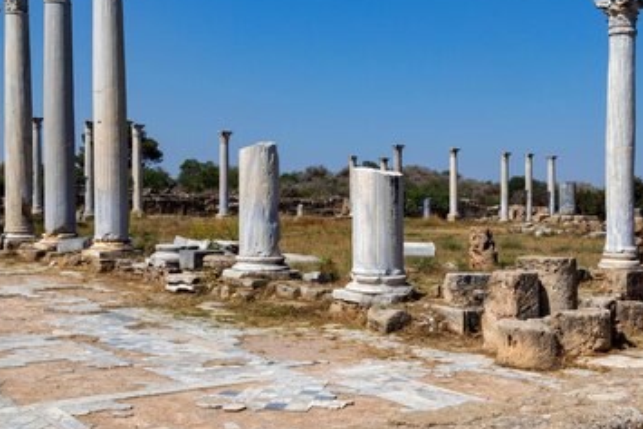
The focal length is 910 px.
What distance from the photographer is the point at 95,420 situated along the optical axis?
6875 mm

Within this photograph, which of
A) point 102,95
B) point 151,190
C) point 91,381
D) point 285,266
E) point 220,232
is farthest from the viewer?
point 151,190

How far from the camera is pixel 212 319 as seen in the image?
12.7 metres

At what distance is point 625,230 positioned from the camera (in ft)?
53.8

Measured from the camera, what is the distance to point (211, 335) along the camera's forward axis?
11266 millimetres

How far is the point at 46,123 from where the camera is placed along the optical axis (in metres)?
20.9

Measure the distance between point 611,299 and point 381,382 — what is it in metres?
4.86

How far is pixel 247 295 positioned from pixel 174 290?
1.56 meters

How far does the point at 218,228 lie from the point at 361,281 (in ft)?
58.2

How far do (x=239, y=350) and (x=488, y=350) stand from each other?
286 centimetres

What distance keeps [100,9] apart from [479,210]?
134 ft

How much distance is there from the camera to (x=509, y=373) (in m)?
9.10

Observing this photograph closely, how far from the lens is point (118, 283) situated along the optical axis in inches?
669

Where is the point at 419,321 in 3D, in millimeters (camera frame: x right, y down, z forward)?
(1279, 1399, 11737)

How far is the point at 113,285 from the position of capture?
16742 mm

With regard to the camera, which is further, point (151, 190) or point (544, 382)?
point (151, 190)

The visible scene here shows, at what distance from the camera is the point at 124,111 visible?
731 inches

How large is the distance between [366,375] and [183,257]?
27.6 feet

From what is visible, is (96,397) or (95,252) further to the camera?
(95,252)

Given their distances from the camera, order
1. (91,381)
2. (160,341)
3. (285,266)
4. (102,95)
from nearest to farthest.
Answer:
1. (91,381)
2. (160,341)
3. (285,266)
4. (102,95)

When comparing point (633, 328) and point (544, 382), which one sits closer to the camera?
point (544, 382)

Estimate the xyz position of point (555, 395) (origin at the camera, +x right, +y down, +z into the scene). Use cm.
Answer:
(125, 97, 474)

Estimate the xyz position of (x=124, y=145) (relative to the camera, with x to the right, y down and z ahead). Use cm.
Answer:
(-396, -137, 1874)
